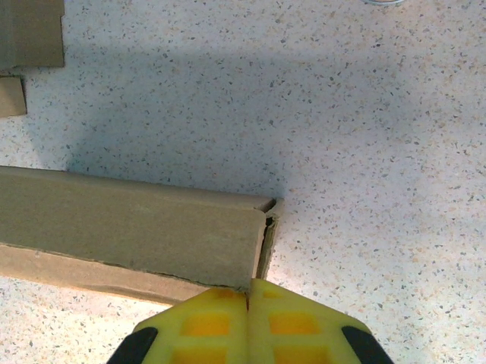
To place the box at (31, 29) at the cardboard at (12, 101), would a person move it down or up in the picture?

Down.

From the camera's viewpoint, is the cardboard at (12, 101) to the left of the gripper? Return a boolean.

True

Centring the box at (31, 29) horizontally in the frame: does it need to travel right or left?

Right.

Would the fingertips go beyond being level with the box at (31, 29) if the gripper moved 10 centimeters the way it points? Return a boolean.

False

